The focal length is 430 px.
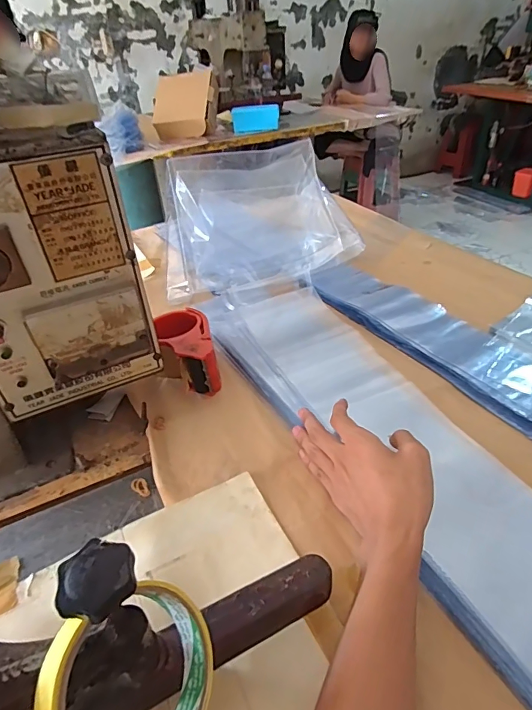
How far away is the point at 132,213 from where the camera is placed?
82.78 inches

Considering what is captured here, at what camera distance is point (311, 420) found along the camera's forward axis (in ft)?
1.440

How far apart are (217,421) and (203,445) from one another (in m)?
0.042

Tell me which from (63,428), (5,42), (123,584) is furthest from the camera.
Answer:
(5,42)

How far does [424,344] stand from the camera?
561mm

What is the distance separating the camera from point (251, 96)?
202.2 cm

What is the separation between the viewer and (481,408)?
0.476 meters

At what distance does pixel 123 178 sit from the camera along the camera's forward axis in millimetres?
1994

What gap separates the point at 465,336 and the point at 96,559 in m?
0.514

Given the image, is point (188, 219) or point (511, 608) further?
point (188, 219)

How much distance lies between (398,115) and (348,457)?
2329 millimetres

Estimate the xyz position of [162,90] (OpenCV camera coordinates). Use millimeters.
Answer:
(-510, -1302, 2114)

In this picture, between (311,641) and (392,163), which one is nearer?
(311,641)

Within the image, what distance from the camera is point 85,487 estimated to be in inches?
17.35

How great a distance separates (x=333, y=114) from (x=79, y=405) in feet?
7.703

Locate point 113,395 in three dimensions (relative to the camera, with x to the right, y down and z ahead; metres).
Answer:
(-0.194, 0.052, 0.546)

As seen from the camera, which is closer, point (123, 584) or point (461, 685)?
point (123, 584)

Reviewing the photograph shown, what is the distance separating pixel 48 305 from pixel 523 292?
27.39 inches

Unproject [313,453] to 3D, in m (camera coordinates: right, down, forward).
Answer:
(0.046, 0.095, 0.417)

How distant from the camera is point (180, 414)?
1.686 ft

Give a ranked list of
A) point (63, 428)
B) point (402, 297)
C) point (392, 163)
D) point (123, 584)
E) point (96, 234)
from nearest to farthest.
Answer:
point (123, 584), point (96, 234), point (63, 428), point (402, 297), point (392, 163)

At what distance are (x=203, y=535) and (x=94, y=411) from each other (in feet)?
0.748

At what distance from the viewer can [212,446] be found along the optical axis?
46.6 centimetres
